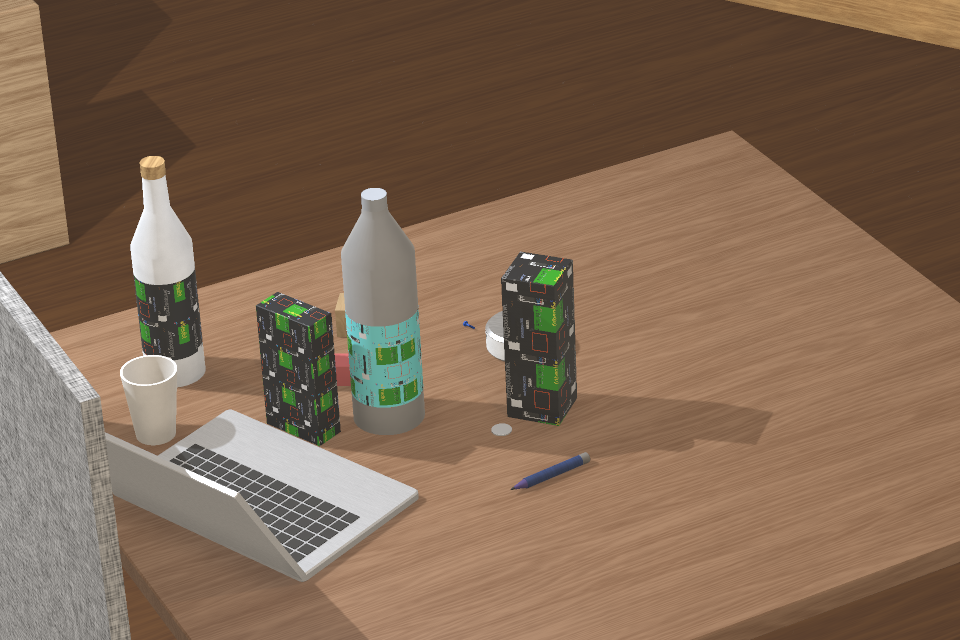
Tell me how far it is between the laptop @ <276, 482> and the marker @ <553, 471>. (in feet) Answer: 1 ft.
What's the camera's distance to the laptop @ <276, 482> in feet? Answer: 12 ft.
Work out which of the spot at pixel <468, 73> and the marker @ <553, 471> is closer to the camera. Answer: The marker @ <553, 471>.
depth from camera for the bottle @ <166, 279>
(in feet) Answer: 13 ft.
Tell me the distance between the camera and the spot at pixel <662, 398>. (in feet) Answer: 13 ft.
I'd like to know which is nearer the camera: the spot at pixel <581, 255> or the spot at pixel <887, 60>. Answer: The spot at pixel <581, 255>.
